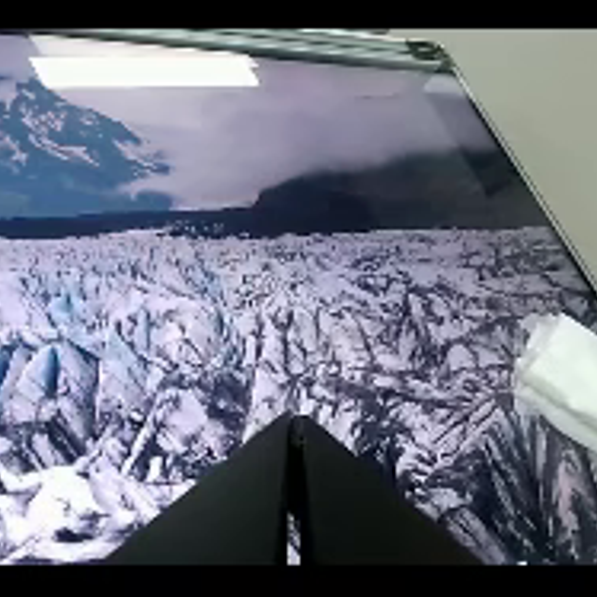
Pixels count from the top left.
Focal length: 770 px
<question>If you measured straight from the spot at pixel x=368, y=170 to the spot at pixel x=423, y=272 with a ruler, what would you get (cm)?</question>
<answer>17.2 centimetres.</answer>
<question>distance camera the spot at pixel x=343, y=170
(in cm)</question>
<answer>105.6 centimetres.</answer>
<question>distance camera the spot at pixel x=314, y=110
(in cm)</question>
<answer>109.9 centimetres.</answer>
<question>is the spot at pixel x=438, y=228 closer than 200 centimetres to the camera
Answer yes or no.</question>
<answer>Yes.</answer>
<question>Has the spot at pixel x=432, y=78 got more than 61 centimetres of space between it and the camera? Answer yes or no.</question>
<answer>Yes.</answer>
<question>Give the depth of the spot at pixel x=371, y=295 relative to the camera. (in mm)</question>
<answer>948 millimetres.</answer>
